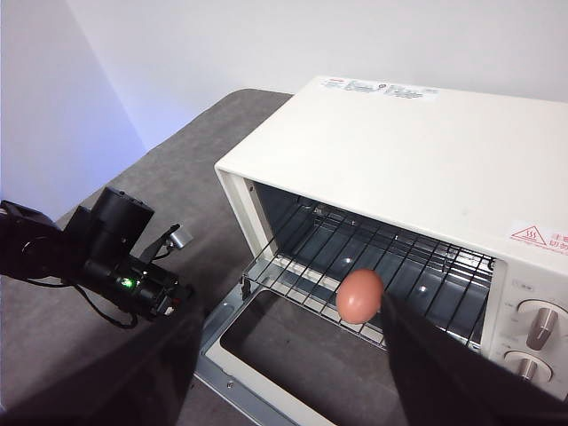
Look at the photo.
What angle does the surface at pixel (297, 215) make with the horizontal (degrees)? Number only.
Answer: 90
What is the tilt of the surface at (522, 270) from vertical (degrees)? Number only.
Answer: 1
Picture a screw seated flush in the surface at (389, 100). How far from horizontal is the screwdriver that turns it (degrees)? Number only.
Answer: 89
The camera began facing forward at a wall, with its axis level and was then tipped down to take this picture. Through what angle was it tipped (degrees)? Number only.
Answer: 41
